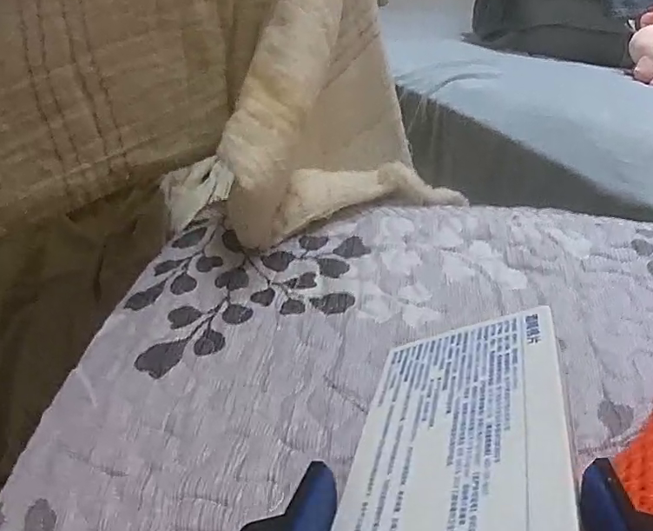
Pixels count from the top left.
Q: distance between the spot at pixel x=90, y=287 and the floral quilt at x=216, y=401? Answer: About 1.199m
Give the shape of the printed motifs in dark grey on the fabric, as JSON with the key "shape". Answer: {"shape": "leaves"}
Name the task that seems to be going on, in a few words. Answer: Picking up a white box
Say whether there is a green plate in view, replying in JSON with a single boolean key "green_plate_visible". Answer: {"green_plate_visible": false}
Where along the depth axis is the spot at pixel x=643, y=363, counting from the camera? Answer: About 0.235m
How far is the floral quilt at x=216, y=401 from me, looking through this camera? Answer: About 0.245m
